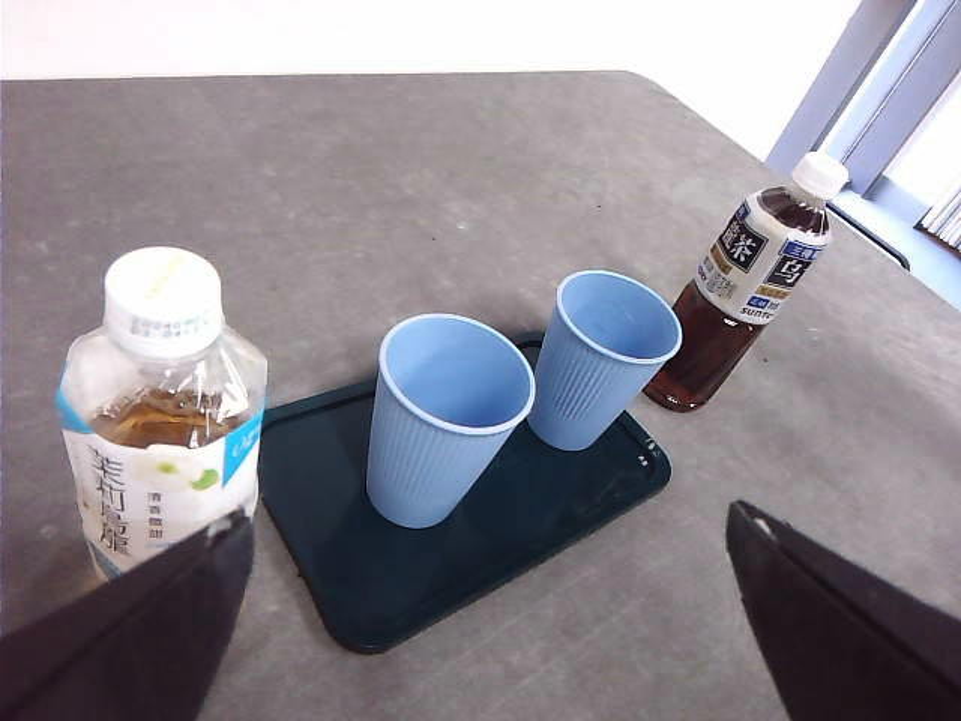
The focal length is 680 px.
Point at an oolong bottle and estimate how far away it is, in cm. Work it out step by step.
Location: (745, 286)
Opposite edges: (654, 402), (831, 159)
Apparent size = √((831 − 654)² + (402 − 159)²) = 301 px
Real size ≈ 21.5 cm
Depth = focal length × real size ÷ apparent size = 680 × 21.5 ÷ 301 = 48.6 cm
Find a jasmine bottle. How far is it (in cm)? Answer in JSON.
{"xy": [158, 413], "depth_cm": 20.7}
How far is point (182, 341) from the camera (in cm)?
19.6
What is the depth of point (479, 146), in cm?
76.6
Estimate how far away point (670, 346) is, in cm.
42.5
